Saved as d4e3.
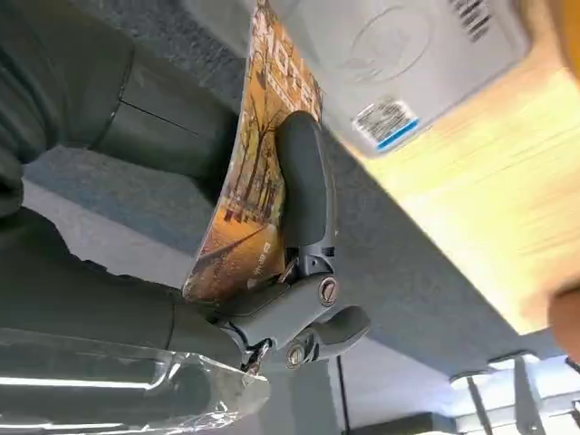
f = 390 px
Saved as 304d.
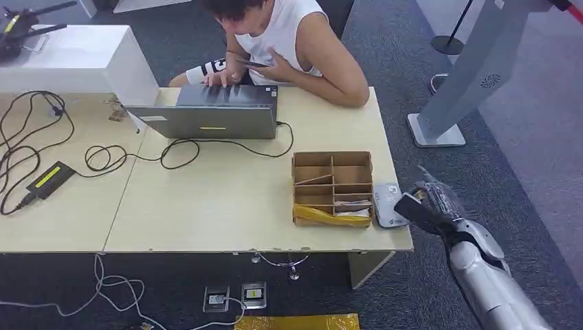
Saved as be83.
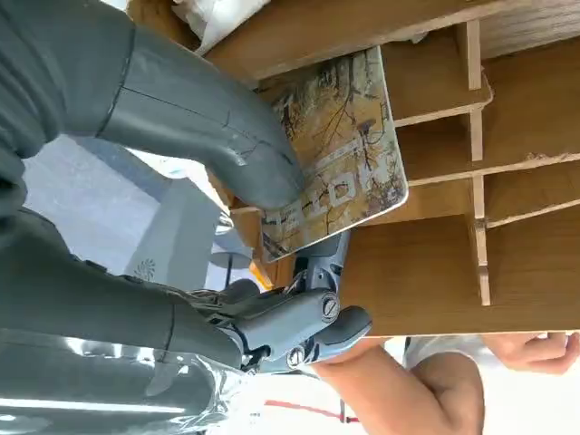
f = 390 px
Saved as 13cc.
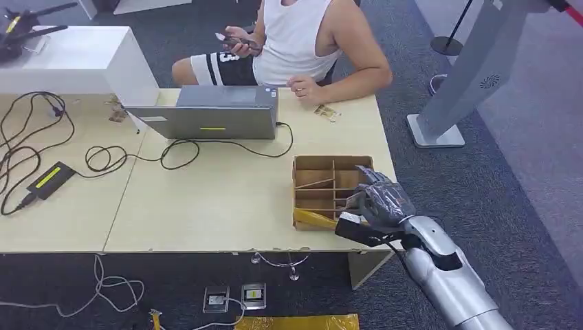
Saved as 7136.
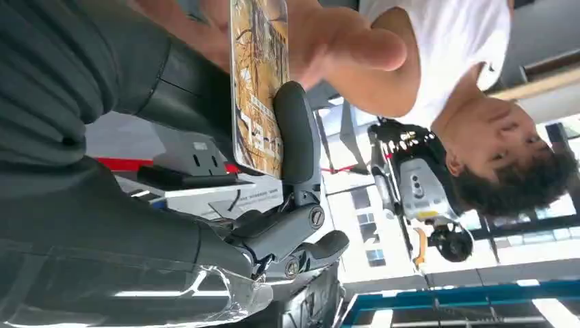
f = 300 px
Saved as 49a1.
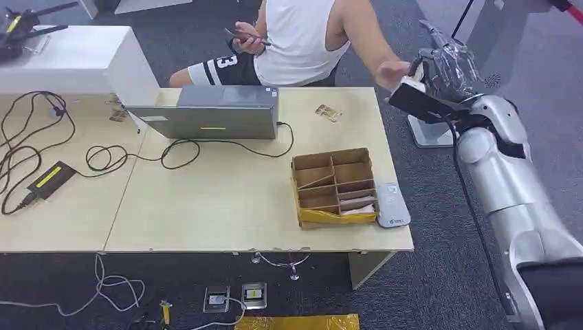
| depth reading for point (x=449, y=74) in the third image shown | 6 inches. |
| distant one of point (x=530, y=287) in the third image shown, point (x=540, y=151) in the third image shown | Point (x=530, y=287) in the third image shown. |
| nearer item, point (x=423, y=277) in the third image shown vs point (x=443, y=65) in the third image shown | Point (x=443, y=65) in the third image shown. |
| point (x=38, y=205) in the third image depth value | 81 inches. |
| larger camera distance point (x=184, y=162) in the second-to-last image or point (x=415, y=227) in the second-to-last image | Point (x=415, y=227) in the second-to-last image. |
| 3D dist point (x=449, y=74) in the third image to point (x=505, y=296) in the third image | 5 inches. |
